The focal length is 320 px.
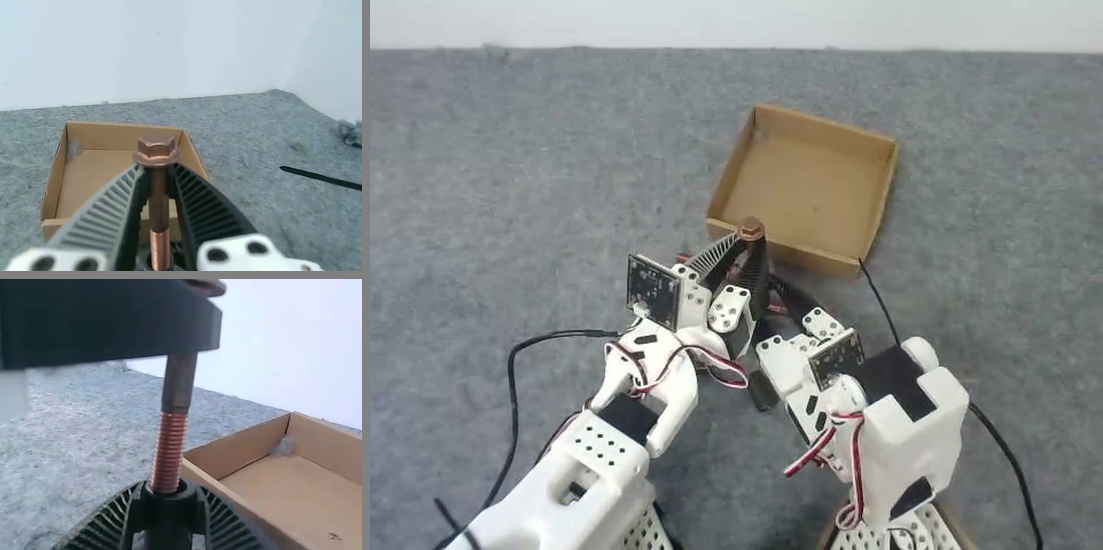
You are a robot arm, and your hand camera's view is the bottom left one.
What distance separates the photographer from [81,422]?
355 mm

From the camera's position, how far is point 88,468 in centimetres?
27.8

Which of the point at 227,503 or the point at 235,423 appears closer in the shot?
the point at 227,503

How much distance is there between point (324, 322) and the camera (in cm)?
38.3

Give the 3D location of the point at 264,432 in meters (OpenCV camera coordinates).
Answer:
(0.073, 0.016, 0.284)

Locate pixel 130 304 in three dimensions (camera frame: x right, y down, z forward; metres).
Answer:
(-0.011, -0.024, 0.071)

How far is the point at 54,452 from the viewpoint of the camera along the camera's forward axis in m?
0.30

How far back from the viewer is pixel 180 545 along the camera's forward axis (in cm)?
12.1

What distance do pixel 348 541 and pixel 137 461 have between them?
0.574 ft

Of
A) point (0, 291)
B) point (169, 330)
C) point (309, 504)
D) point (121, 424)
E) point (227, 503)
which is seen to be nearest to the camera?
point (0, 291)

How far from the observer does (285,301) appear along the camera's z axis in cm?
39.9

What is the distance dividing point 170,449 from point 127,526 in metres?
0.03

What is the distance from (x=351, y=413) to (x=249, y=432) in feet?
0.66

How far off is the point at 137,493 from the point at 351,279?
1.179 ft

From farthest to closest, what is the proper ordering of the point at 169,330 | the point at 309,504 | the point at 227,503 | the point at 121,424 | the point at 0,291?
the point at 121,424, the point at 309,504, the point at 227,503, the point at 169,330, the point at 0,291

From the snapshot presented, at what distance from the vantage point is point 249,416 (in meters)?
0.41

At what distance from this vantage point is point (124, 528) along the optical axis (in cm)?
10.1

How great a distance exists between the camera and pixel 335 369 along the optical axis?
15.48 inches

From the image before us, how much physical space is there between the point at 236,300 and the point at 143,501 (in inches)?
14.61

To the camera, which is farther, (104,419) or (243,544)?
(104,419)

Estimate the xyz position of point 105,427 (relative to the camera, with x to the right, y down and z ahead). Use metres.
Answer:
(-0.082, 0.014, 0.347)

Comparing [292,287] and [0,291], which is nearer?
[0,291]

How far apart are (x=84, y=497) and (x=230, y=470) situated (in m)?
0.12
